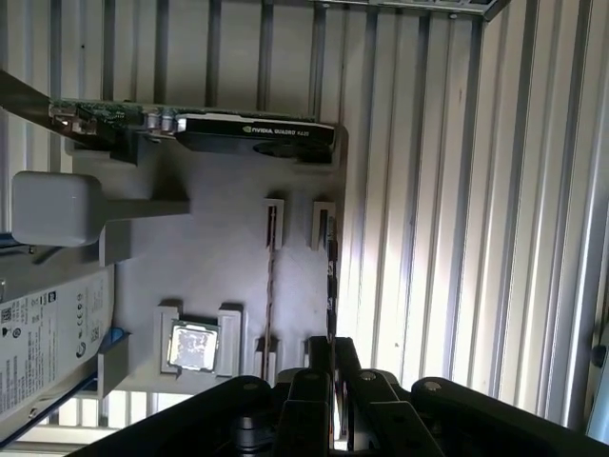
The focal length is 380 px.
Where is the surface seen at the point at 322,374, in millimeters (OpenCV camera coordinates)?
(5, 45, 119)

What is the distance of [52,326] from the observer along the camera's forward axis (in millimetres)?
217

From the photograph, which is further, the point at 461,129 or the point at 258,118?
the point at 461,129

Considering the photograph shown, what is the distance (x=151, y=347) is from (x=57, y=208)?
0.178 m

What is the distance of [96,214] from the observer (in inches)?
6.10

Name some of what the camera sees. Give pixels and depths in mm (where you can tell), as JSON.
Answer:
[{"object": "silver hard drive", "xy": [49, 332], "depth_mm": 215}, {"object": "green card", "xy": [220, 124], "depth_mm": 205}, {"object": "grey holder plate", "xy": [220, 277], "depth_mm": 286}, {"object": "ram", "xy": [331, 277]}, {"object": "table", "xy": [429, 190], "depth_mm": 289}, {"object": "square processor chip", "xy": [192, 345], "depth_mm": 280}]

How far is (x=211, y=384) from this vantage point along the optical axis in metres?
0.288

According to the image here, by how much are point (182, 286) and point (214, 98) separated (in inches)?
5.66

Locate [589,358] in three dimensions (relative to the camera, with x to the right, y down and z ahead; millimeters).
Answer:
(235, 104, 307)

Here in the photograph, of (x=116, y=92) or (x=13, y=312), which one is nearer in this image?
(x=13, y=312)

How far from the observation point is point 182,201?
27.7cm

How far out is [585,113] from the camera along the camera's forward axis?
28.7 cm

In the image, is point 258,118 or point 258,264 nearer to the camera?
point 258,118

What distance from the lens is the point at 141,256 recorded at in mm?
284

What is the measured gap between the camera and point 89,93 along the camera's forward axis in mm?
280

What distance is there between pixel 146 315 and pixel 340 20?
26.6 cm

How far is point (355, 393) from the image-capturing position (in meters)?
0.109

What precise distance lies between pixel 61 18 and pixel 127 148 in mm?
113
